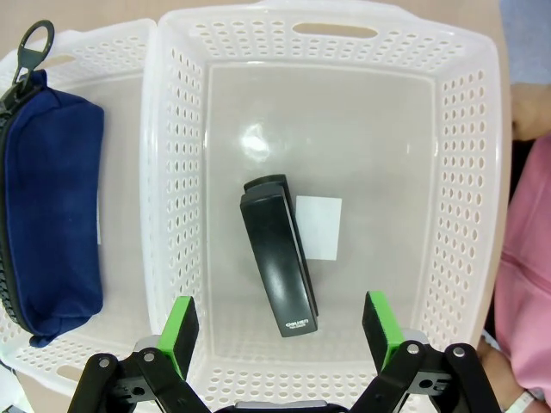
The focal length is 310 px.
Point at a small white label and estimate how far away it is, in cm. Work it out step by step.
Location: (318, 227)
Endpoints: (315, 259), (319, 196)
Size in pixels = sqrt((319 - 315)^2 + (259 - 196)^2) = 63 px
Physical size ≈ 5.1 cm
Distance = focal length * physical size / size in pixels = 310 * 5.1 / 63 = 25.1 cm
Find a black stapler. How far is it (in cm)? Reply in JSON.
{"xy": [280, 255], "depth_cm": 19.8}
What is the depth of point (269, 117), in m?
0.231
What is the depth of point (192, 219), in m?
0.225
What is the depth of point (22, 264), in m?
0.175
